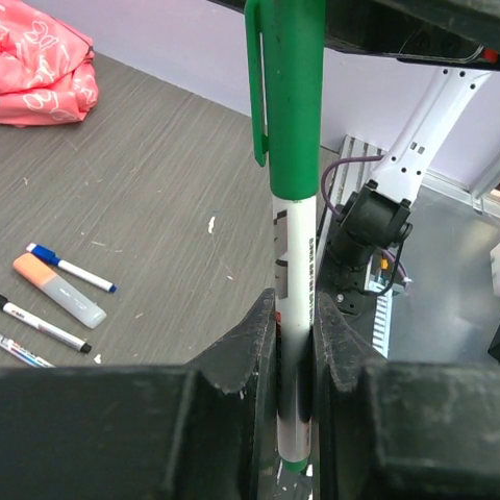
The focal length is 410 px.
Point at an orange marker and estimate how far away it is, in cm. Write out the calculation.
Location: (40, 275)
Edge pixels: (17, 257), (100, 322)
Apparent size = √((100 - 17)² + (322 - 257)²) = 105 px
Physical size ≈ 11.9 cm
Distance from the camera = focal length × physical size / apparent size = 410 × 11.9 / 105 = 46.5 cm
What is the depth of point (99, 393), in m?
0.03
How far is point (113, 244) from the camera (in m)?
0.52
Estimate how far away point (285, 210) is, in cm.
8.6
